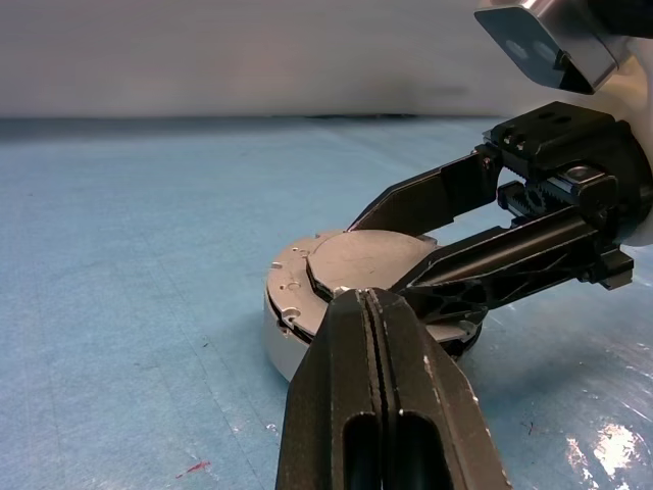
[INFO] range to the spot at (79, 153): 369 mm
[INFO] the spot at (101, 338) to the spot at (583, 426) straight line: 206 mm
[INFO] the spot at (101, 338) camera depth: 172 mm
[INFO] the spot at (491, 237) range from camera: 124 mm
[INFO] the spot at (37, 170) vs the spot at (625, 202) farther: The spot at (37, 170)
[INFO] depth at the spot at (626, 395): 180 mm
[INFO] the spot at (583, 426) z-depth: 162 mm
